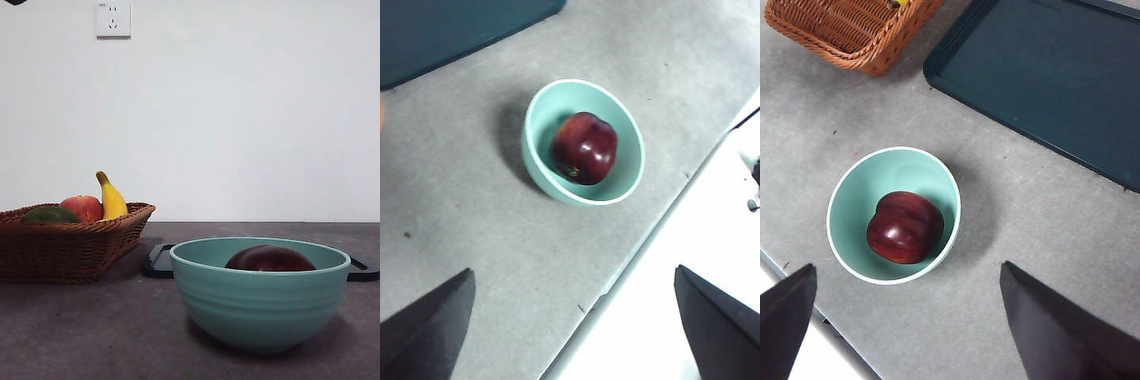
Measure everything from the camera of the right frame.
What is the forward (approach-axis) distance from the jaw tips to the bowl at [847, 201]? 19.8 cm
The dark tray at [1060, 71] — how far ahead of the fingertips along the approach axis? 26.5 cm
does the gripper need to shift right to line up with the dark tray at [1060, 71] Yes
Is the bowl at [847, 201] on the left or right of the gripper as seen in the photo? Left
